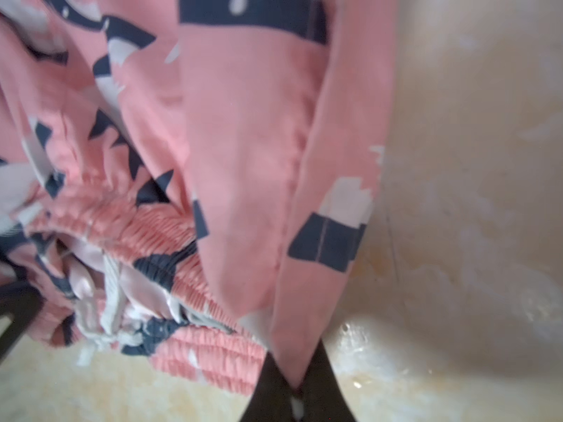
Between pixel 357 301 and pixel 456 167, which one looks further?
pixel 357 301

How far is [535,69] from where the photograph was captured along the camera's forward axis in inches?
2.90

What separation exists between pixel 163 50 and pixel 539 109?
0.503 ft

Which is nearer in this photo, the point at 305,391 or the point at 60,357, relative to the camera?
the point at 305,391

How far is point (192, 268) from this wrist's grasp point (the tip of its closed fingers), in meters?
0.058

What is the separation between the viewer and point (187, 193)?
0.391 ft

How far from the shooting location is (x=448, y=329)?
0.093 meters

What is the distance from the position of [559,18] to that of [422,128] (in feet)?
0.155

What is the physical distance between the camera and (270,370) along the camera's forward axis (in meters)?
0.071

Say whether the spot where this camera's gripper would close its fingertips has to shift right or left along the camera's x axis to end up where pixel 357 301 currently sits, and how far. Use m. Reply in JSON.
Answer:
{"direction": "right", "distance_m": 0.030}

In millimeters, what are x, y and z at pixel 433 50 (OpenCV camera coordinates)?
(57, -56, 85)

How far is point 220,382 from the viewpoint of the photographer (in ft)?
0.437

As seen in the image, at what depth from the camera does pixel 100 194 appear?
12.7cm

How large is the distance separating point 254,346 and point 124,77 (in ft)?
0.463

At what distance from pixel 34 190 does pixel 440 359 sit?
24.2cm

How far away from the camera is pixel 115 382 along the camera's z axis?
0.676ft

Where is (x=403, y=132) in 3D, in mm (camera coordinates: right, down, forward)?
(49, -29, 92)

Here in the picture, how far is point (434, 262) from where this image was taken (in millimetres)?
92

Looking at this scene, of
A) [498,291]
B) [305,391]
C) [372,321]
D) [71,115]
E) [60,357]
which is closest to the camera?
[305,391]

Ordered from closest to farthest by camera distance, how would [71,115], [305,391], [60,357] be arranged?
[305,391], [71,115], [60,357]

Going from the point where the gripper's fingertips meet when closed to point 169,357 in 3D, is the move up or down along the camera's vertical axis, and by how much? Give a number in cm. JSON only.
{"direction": "down", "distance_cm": 3.1}

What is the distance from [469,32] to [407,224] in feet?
0.222

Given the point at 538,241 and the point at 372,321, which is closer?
the point at 538,241

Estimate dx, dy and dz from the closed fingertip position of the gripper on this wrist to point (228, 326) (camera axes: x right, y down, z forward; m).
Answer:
(-0.031, 0.004, 0.024)

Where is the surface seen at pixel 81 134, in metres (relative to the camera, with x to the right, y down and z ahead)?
(-0.106, -0.038, 0.130)

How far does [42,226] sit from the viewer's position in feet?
0.455

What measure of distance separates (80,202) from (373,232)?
146mm
